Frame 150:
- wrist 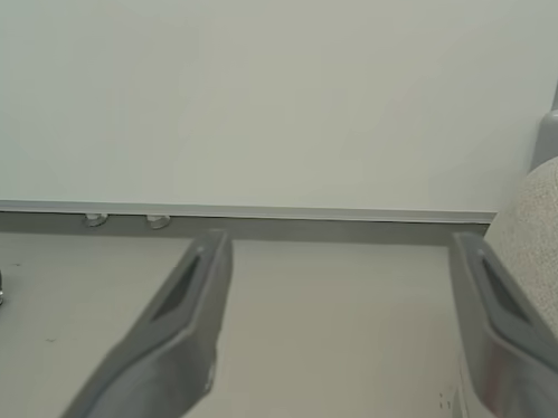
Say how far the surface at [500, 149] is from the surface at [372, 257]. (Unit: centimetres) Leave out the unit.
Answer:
23.8
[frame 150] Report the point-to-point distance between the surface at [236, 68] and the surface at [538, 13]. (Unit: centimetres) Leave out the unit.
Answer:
33.7
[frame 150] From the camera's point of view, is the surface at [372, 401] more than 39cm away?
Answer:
Yes
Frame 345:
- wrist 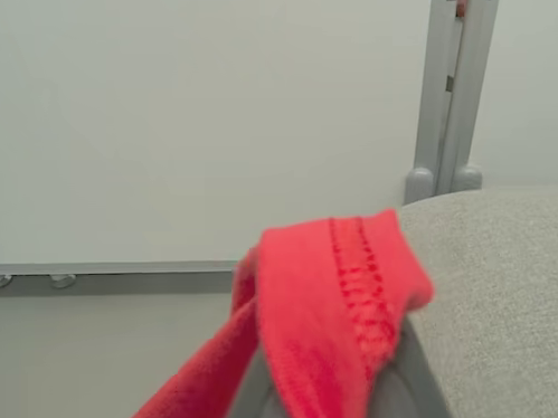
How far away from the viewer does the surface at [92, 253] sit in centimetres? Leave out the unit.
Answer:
80.7
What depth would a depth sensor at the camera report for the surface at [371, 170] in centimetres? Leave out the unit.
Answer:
73.8
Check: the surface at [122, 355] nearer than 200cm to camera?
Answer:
Yes
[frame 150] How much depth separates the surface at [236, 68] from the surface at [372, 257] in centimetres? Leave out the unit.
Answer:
14.0
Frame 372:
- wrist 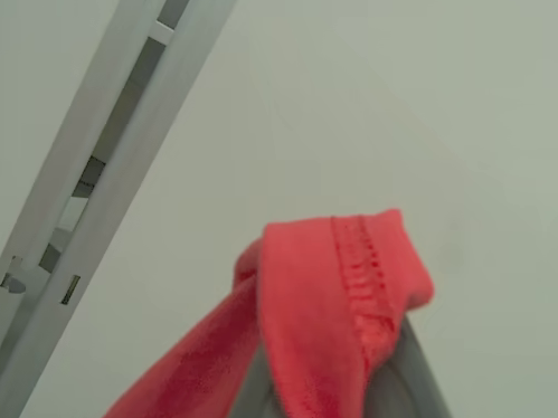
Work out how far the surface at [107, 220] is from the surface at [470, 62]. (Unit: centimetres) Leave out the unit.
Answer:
45.0
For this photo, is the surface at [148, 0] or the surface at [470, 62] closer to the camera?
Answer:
surface at [148, 0]
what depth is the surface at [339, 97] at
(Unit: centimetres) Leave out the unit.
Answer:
60.3
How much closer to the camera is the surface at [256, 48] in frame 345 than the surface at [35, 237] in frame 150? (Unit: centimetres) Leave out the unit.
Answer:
22.6
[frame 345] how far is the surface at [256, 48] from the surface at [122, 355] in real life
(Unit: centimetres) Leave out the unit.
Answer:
45.5
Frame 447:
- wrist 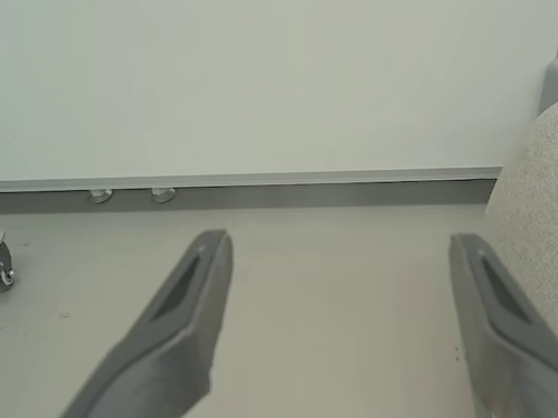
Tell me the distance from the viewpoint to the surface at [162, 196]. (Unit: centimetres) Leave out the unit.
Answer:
88.5
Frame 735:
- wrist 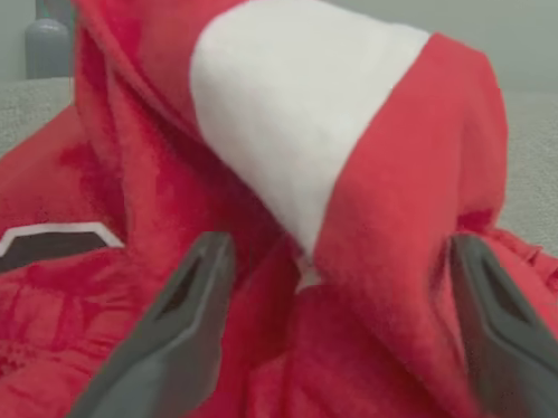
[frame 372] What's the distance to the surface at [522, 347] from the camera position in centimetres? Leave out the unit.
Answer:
84.6
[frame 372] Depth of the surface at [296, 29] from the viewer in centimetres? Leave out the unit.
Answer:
56.3
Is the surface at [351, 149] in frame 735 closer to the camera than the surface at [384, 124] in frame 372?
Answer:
Yes
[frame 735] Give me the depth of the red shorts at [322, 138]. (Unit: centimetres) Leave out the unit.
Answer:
10.4
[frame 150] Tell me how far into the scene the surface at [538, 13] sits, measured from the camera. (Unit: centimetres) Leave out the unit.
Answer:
55.8
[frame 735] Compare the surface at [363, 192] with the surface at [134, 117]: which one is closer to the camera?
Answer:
surface at [363, 192]
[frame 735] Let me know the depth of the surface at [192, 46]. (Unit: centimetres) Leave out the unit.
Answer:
11.5
